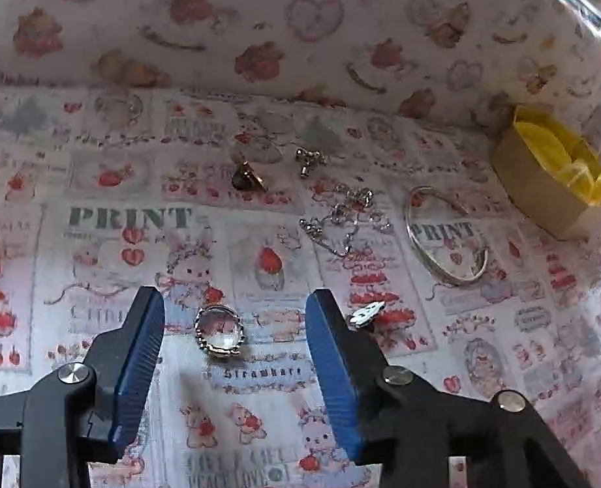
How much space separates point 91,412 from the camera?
2.55 inches

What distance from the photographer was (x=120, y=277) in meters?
0.143

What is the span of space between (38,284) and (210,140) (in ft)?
0.377

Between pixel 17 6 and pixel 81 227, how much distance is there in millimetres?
125

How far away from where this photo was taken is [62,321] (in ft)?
0.410

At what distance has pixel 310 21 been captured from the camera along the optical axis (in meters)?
0.202

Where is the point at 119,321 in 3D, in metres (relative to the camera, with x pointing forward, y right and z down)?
(0.134, -0.065, 0.030)

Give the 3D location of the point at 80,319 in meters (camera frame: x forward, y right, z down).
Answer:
(0.128, -0.078, 0.030)

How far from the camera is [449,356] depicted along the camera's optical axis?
182 millimetres

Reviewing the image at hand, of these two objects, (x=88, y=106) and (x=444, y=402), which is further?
(x=88, y=106)

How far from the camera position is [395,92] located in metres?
0.267

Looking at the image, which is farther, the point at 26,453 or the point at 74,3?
the point at 74,3

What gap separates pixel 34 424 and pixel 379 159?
0.231 meters

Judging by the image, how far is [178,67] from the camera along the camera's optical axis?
20.5cm

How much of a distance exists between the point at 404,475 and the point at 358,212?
0.166 meters

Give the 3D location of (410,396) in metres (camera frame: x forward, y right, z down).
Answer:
(0.077, 0.023, 0.032)

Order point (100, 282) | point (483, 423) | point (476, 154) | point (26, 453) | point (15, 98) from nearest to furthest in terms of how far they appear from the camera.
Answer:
point (26, 453) → point (483, 423) → point (100, 282) → point (15, 98) → point (476, 154)

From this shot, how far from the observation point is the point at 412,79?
0.260 metres

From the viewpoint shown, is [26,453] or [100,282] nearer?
[26,453]

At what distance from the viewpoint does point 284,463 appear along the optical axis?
128 mm

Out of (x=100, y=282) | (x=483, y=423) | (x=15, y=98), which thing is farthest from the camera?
(x=15, y=98)

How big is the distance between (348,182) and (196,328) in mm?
124

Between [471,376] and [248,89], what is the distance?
207mm
